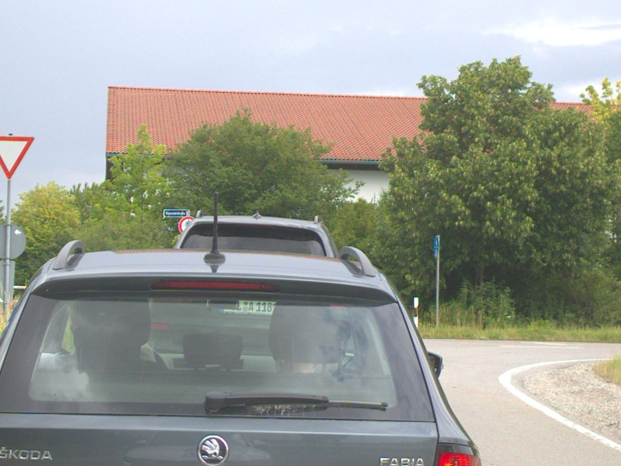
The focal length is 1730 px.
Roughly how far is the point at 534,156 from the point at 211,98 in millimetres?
29977

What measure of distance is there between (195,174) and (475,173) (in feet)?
39.8

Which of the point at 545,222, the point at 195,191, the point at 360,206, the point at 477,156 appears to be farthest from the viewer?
the point at 360,206

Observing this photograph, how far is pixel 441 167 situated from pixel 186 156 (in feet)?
59.5

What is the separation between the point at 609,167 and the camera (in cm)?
5163

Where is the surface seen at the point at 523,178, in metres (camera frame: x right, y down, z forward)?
(6.19, -1.56, 50.58)

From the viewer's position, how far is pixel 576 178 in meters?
51.3

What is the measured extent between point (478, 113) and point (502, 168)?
2.88m

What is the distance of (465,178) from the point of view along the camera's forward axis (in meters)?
51.2

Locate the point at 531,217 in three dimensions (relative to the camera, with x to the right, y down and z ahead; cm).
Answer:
(659, -47, 5197)

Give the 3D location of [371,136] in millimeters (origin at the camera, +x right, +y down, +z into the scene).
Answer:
(2536, -3973, 72036)

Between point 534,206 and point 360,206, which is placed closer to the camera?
point 534,206

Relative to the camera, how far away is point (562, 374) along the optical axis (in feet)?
80.0

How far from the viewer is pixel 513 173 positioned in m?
50.6

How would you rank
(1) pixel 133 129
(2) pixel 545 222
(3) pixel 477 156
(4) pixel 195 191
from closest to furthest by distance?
(2) pixel 545 222 < (3) pixel 477 156 < (4) pixel 195 191 < (1) pixel 133 129

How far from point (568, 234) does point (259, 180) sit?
11294mm

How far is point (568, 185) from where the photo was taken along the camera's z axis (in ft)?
168

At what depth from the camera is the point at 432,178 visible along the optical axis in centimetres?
5273

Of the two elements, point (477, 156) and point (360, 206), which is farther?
point (360, 206)

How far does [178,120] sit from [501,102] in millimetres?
24179

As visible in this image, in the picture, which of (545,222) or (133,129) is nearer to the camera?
(545,222)

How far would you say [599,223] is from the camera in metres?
52.0

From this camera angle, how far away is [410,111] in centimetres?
7809
